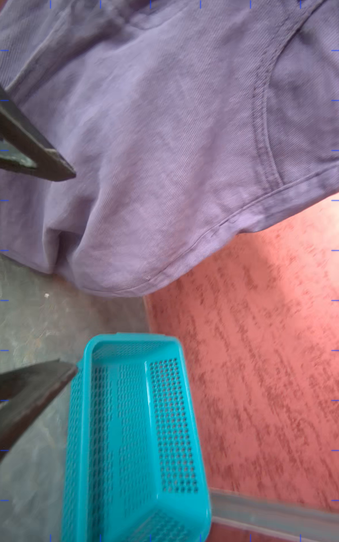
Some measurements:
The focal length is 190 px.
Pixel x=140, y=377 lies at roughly 508 mm from the camera.
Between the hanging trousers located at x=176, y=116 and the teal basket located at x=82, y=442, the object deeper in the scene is the teal basket.
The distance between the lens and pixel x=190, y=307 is 571 mm.
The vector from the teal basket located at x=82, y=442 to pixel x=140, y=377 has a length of 239 mm.
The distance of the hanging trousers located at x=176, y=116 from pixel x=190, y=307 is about 476 mm.
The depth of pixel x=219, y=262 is 539 mm.
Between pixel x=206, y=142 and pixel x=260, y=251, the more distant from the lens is pixel x=260, y=251.
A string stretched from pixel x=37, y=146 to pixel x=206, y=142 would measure 145 mm.
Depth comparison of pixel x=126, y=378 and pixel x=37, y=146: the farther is pixel x=126, y=378.
